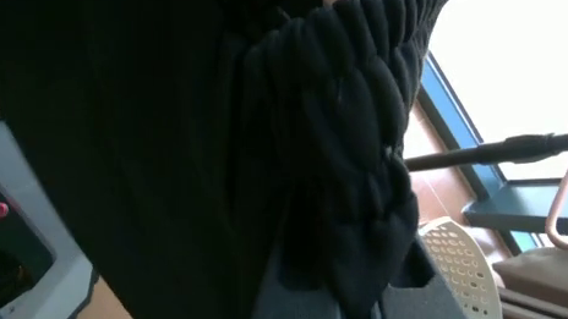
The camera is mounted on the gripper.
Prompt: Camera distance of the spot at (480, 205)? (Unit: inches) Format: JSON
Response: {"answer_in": 52.7}

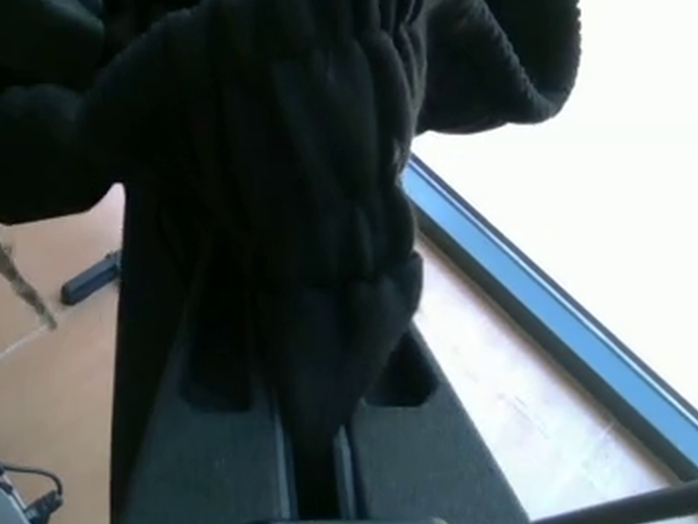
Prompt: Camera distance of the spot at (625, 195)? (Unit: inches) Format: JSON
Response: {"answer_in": 54.7}

